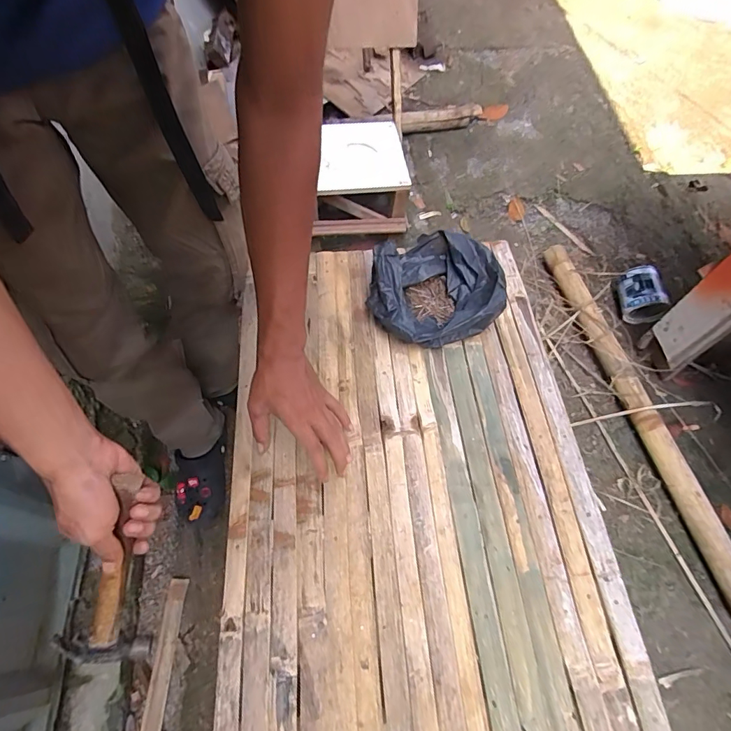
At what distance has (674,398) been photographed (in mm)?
1096

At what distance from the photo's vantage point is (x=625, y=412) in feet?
3.481

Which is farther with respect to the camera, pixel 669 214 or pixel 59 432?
pixel 669 214

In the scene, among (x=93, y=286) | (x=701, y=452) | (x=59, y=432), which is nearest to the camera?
(x=59, y=432)

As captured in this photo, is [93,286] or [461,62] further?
[461,62]

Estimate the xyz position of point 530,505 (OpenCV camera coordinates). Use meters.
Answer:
(0.211, 0.180, 0.558)

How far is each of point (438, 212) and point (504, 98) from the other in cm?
76.5

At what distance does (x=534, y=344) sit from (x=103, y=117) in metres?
0.628

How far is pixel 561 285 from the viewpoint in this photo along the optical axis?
1241 mm

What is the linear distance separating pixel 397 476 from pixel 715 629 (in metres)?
0.840

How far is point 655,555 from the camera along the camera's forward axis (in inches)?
37.52

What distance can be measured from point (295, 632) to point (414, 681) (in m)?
0.139

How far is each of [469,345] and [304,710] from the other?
49.6cm

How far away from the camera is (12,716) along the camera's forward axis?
61.7 centimetres

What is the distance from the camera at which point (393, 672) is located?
0.473 meters

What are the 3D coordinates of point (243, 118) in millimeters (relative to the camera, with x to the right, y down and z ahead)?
(-105, -213, 376)

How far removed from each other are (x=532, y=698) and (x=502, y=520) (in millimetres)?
181

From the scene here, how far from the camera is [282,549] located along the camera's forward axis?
1.721ft

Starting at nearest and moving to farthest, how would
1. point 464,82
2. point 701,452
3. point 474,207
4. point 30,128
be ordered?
1. point 30,128
2. point 701,452
3. point 474,207
4. point 464,82

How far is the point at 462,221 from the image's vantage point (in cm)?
139.4

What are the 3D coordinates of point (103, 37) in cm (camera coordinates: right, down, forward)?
(-24.2, -30.3, 40.2)

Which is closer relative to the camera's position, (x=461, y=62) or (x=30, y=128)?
(x=30, y=128)

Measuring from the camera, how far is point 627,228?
1.413 m
